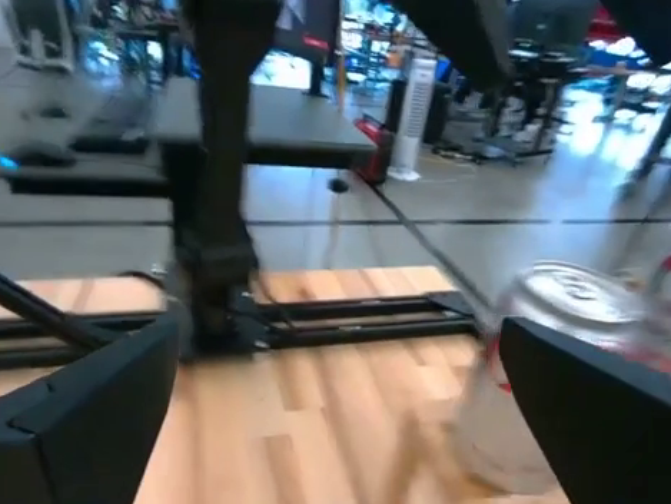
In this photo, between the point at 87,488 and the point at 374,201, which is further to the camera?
the point at 374,201

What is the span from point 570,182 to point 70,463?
4.836 metres

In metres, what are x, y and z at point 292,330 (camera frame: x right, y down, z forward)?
(-0.058, 0.103, 0.610)

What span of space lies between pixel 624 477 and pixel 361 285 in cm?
67.7

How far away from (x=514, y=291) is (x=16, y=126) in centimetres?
402.5

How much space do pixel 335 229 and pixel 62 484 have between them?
9.295 feet

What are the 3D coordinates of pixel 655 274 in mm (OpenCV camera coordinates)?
(172, 12, 261)

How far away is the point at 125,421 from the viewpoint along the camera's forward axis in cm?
7.8

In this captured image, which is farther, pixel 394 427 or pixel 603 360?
pixel 394 427

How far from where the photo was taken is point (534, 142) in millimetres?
4709

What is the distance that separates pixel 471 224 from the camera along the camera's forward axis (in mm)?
3253

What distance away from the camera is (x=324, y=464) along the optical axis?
45.8 centimetres

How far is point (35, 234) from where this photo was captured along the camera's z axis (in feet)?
7.593

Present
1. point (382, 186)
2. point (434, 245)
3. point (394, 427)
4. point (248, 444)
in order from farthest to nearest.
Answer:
point (382, 186)
point (434, 245)
point (394, 427)
point (248, 444)

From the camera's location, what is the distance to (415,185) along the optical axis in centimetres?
378.2

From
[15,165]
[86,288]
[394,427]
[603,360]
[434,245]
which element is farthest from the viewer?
[434,245]

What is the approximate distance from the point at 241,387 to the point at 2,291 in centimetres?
27.2

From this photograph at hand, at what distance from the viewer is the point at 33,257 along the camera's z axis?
212.8cm

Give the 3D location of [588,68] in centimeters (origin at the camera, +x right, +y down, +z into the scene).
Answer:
(233.7, -170.3, 447.0)

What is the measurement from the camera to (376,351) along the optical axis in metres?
0.622

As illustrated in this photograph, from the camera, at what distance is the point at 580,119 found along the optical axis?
17.254 feet

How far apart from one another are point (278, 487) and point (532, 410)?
39.2 cm
